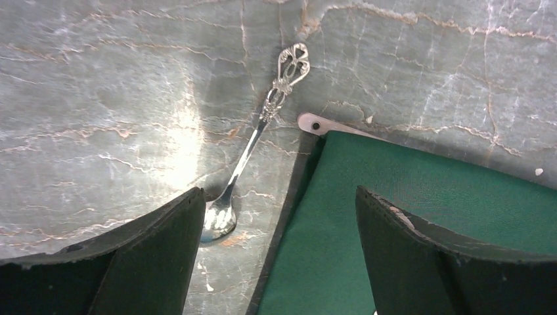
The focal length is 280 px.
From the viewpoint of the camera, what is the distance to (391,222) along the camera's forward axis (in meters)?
0.099

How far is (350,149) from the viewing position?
0.174 meters

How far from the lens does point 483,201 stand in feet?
0.706

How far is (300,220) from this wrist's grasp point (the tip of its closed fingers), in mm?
60

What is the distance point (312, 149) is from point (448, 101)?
102 mm

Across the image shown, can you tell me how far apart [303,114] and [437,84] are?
95 millimetres

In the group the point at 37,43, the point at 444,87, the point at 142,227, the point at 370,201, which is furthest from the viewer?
the point at 444,87

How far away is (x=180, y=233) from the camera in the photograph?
0.113 metres

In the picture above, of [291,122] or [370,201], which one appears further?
[291,122]

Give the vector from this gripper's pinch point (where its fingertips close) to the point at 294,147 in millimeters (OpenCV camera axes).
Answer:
(10, -26, 49)

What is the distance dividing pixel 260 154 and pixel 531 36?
0.199 metres

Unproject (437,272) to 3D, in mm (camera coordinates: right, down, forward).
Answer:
(39, 29, 71)

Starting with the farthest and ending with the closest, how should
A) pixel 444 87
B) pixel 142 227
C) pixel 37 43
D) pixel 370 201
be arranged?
1. pixel 444 87
2. pixel 37 43
3. pixel 370 201
4. pixel 142 227

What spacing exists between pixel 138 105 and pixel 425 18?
0.616ft

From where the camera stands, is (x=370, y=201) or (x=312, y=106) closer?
(x=370, y=201)

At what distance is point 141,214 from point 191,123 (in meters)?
0.079

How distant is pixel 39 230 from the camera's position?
19.9cm

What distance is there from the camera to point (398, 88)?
19.1 cm

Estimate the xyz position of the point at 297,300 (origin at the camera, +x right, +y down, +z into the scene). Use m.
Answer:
(0.012, 0.121, 0.240)

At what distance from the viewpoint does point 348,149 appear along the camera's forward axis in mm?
174

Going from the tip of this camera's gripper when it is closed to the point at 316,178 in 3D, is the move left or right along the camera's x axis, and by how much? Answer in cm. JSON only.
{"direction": "right", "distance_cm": 2.3}

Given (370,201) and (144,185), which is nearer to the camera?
(370,201)

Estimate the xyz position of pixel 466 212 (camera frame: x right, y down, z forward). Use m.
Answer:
(0.144, 0.042, 0.221)

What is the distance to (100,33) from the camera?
159 millimetres

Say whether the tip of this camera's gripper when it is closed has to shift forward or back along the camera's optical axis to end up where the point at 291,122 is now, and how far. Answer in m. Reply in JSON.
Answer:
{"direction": "forward", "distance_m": 0.042}

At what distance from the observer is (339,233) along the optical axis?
218 mm

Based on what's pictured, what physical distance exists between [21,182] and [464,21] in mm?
307
